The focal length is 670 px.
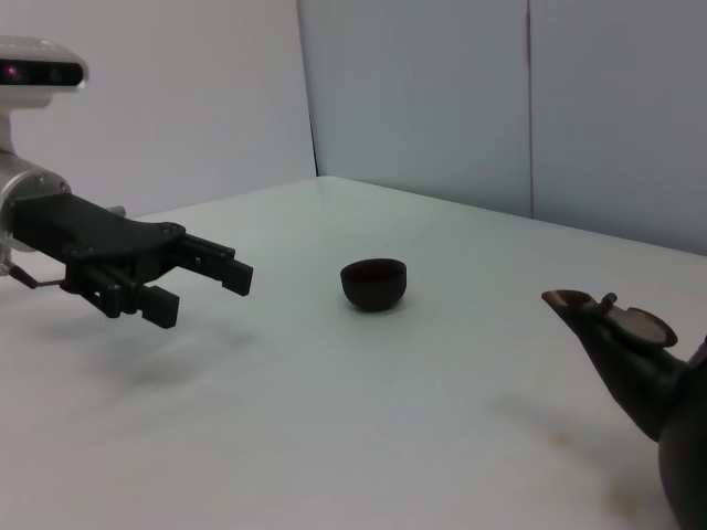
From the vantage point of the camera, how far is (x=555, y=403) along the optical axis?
0.370 metres

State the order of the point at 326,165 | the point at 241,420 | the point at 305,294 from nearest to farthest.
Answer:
the point at 241,420, the point at 305,294, the point at 326,165

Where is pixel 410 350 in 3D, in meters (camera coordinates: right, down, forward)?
(0.033, 0.056, 0.445)

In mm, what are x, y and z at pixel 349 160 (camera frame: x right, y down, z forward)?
(-16, -150, 947)

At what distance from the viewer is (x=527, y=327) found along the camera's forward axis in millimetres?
463

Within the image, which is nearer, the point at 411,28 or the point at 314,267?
the point at 314,267

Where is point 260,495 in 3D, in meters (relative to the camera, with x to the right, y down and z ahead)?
(-0.048, 0.109, 0.320)

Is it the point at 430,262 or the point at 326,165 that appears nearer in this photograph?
the point at 430,262

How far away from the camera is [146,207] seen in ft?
2.852

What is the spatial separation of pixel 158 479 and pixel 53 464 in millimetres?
67

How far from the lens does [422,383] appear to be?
1.321ft

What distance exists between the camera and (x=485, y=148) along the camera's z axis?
29.08 inches

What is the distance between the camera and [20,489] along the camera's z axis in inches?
13.48

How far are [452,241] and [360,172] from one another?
31.4cm

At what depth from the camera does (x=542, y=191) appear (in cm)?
69.3

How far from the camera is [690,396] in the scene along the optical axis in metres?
0.244

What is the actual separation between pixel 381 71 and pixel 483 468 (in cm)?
61.6

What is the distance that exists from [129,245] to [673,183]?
44.3 cm

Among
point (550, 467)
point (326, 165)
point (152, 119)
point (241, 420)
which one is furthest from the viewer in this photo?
point (326, 165)

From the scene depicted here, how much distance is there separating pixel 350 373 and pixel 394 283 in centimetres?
10.1

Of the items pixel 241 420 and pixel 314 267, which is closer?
pixel 241 420

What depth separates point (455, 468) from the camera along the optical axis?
1.064 ft

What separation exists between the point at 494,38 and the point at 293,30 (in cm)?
34.8
